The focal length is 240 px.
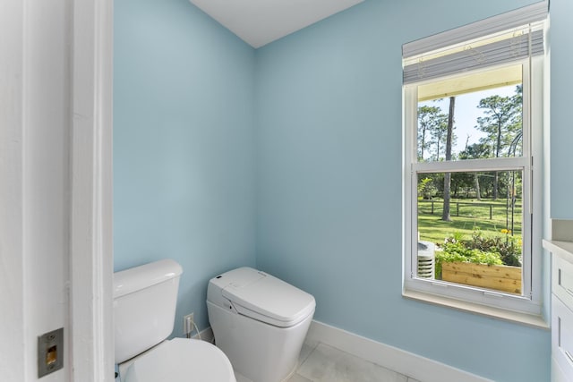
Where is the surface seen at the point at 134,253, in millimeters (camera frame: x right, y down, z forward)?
(-826, 341, 1297)

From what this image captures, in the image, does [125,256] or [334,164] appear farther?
[334,164]

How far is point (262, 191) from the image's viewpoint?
203 centimetres

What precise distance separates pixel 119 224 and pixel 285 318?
993 millimetres

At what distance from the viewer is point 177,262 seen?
1469mm

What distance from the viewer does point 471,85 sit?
4.49 feet

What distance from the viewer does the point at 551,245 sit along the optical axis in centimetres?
103

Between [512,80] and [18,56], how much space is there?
187 centimetres

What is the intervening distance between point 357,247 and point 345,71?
120 cm

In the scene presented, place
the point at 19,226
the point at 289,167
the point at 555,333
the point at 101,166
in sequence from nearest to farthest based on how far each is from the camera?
the point at 19,226, the point at 101,166, the point at 555,333, the point at 289,167

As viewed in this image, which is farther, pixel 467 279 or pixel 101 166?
pixel 467 279

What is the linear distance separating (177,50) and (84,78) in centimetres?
146

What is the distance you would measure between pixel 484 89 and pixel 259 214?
5.61 ft

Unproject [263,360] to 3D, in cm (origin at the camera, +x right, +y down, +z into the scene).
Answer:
(-13, 93, 131)

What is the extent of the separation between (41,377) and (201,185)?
141cm

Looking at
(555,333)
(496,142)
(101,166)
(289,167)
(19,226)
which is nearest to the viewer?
(19,226)

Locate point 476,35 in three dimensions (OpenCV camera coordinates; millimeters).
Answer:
(1013, -830, 1270)

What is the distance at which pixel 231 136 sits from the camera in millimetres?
1843

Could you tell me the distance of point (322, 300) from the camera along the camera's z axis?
1.72 meters

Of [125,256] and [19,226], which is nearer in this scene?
[19,226]

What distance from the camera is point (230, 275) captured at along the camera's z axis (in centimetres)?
165

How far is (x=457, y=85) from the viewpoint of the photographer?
1404 millimetres

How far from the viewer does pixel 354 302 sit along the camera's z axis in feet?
5.27
